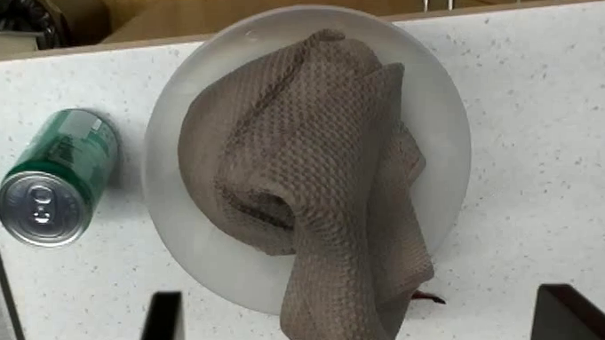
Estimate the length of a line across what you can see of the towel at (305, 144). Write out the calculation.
Real size: about 17.4 cm
Opposite edges: (249, 63), (409, 296)
Apparent size = sqrt((409 - 249)^2 + (296 - 63)^2) = 283 px
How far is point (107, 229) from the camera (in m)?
0.507
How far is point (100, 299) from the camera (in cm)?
53.4
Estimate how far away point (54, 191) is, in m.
0.381
